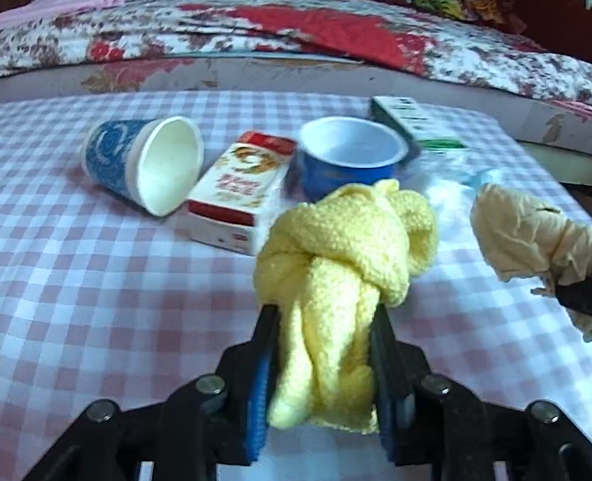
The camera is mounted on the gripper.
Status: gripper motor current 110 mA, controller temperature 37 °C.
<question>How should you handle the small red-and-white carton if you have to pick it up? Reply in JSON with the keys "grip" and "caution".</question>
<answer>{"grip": "close the jaws gently on two opposite sides", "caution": "don't squeeze hard, as a thin carton can crush"}</answer>
<question>Need the closer of the tipped blue paper cup at column 141, row 164 and pixel column 114, row 39 to the camera.</question>
<answer>The tipped blue paper cup at column 141, row 164.</answer>
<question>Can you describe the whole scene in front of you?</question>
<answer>A checked cloth covers a surface with several small items on it, including a cup, a carton and a blue and white container. In the foreground, black gripper jaws are around a knotted yellow cloth. Floral fabric is visible in the background.</answer>
<question>Give the 3D distance separating pixel column 313, row 454 and the red-and-white carton at column 237, row 191. Measure in cm.</question>
<answer>16.6 centimetres.</answer>
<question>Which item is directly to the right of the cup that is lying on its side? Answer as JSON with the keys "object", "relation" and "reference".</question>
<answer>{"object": "red-and-white carton", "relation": "next to, on the right of", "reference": "cup lying on its side"}</answer>
<question>Need to know the nearer one: the red-and-white carton at column 237, row 191 or pixel column 130, row 389.</question>
<answer>Pixel column 130, row 389.</answer>
<question>Please tell me whether the pink-checked worktop at column 33, row 281 or the knotted yellow knit cloth at column 342, row 254 is farther from the camera.</question>
<answer>The pink-checked worktop.</answer>
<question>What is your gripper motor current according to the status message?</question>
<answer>The gripper motor current is 110 mA.</answer>
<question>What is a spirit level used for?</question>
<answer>A spirit level is used to check whether a surface is perfectly horizontal or vertical.</answer>
